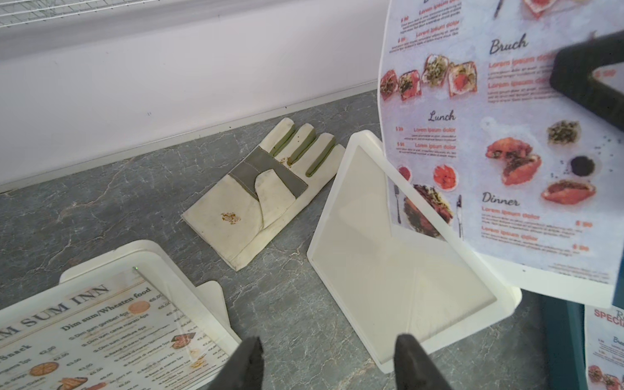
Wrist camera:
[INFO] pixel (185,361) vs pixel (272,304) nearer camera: pixel (185,361)
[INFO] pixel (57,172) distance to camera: 0.493 m
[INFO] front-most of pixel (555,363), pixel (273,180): pixel (555,363)
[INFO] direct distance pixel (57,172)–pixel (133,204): 0.159 m
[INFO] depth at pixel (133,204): 0.460 m
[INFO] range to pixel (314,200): 0.454 m
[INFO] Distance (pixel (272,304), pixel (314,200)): 0.160 m
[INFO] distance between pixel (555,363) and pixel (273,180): 0.425 m
